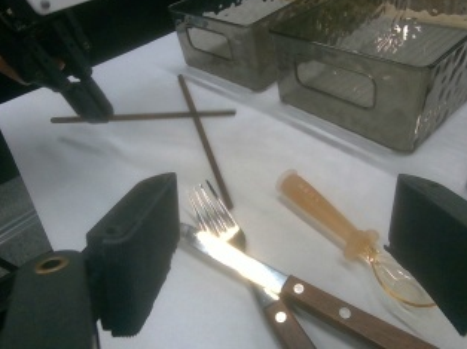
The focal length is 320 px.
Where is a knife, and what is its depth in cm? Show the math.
Position in the image: (353, 321)
Endpoints: (297, 305), (309, 282)
Span in pixels = sqrt((309 - 297)^2 + (305 - 282)^2) = 26 px
Real span: about 1.4 cm
Distance from the camera = focal length * real span / span in pixels = 320 * 1.4 / 26 = 17.2 cm
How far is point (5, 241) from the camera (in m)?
1.17
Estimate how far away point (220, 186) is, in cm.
27.0
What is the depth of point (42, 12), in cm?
20.8
